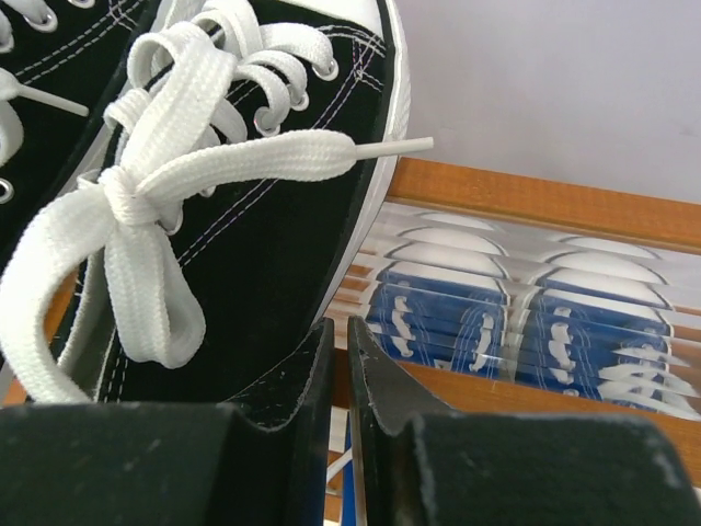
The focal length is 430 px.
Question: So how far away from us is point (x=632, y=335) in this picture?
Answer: Depth: 9.2 inches.

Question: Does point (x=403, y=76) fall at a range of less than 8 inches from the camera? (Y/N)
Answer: Y.

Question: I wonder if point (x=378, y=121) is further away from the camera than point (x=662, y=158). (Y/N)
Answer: N.

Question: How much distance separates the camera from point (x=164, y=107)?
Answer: Close to 3.4 inches.

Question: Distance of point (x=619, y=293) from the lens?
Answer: Around 9.7 inches.

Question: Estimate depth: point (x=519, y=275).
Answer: That's 10.4 inches.

